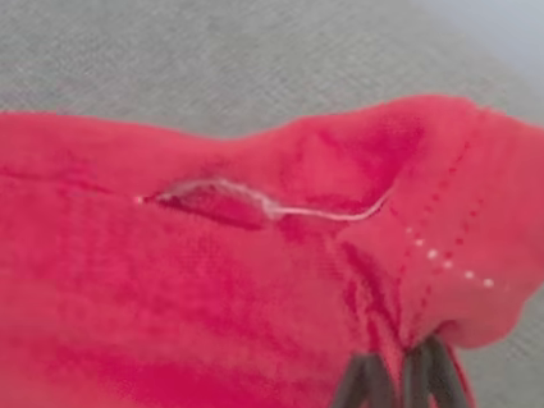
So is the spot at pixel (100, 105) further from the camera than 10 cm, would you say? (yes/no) Yes
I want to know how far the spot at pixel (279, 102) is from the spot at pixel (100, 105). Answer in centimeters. It's about 8.2 cm.
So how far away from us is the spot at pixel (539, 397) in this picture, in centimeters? Around 22.5 cm.
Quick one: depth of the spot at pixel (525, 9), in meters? 0.379 m or so.
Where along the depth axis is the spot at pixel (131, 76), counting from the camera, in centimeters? Close to 32.0 cm.
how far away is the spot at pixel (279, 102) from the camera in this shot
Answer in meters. 0.304 m.
